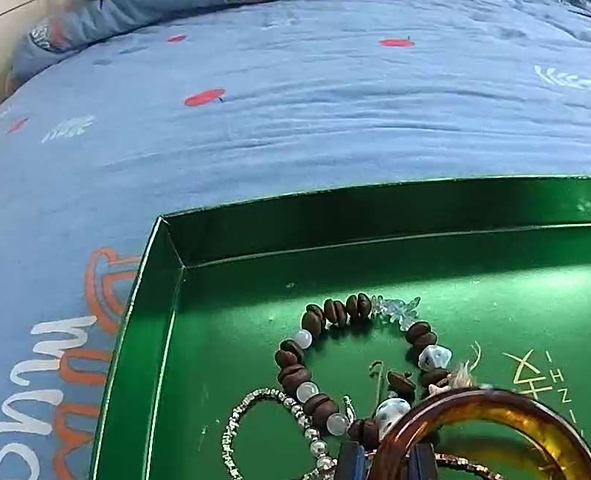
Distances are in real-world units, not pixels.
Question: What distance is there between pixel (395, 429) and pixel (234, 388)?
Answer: I'd say 0.072m.

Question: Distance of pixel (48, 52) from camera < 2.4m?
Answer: Yes.

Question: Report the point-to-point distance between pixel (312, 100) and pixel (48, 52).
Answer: Close to 0.996m.

